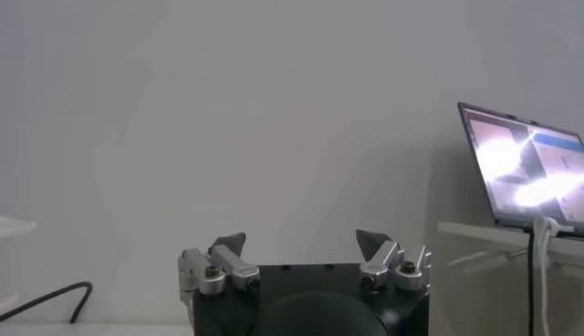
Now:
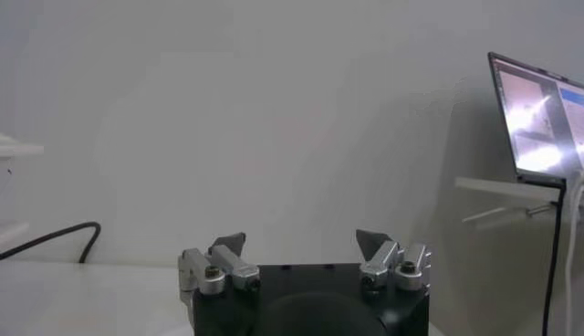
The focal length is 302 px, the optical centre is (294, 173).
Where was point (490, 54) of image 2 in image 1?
[459, 104]
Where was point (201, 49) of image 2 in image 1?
[192, 114]
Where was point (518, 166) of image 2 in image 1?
[495, 210]
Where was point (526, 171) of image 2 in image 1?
[504, 214]
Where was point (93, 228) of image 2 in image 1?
[85, 288]
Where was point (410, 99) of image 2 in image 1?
[390, 149]
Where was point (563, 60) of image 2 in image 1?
[532, 105]
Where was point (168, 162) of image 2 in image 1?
[160, 219]
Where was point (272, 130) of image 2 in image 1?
[259, 184]
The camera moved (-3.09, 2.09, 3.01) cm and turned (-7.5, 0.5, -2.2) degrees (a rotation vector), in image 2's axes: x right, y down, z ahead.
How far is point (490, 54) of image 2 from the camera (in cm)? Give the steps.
In image 1: (459, 104)
Lens distortion: small
With the camera's turn undone = (459, 104) rotated by (7.5, -0.5, 2.2) degrees = (465, 68)
Shift in x = 465 − 490 = -25 px
Pixels from centre = 465 − 294 = 171 px
Depth = (focal length × move right − pixels from centre × move ahead) / shift = (302 × (-3.09) − 171 × 3.01) / (-25) = (-933.18 − 514.71) / (-25) = -1447.89 / (-25) = 57.9 cm
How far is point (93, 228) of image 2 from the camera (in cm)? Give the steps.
In image 1: (85, 288)
Lens distortion: small
With the camera's turn undone = (85, 288) rotated by (7.5, -0.5, 2.2) degrees = (86, 237)
Shift in y = 237 − 228 = 9 px, too small to triangulate
Depth ≈ 46.8 cm
